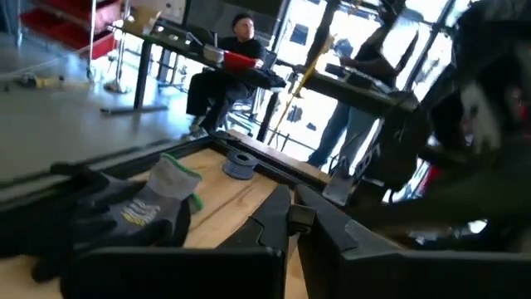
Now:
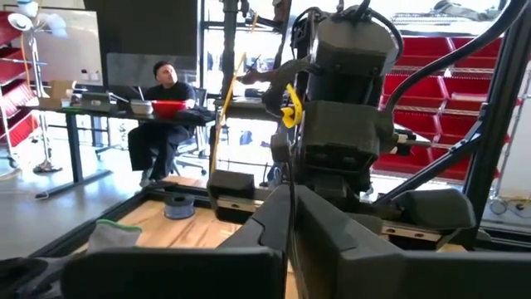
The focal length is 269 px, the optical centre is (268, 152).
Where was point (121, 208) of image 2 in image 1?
[184, 148]
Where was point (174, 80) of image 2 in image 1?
[250, 36]
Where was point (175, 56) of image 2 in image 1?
[254, 13]
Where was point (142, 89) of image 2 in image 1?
[217, 36]
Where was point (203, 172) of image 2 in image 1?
[250, 135]
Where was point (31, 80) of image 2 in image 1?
[122, 3]
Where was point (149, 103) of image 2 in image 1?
[222, 52]
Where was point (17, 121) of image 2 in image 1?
[101, 37]
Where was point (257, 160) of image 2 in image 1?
[302, 140]
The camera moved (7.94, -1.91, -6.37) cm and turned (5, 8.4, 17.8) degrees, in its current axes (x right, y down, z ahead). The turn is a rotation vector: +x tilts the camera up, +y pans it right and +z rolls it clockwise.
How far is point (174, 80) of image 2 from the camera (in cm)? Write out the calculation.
In image 1: (250, 36)
Lens distortion: small
Corrected for the turn = (250, 36) rotated by (-5, -8.4, -17.8) degrees = (180, 77)
Parallax in x = 180 − 174 = 6 px, too small to triangulate
Estimated depth ≈ 244.4 cm
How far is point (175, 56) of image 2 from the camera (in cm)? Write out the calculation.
In image 1: (254, 13)
Lens distortion: small
Corrected for the turn = (254, 13) rotated by (-5, -8.4, -17.8) degrees = (178, 54)
Parallax in x = 178 − 175 = 3 px, too small to triangulate
Estimated depth ≈ 309.7 cm
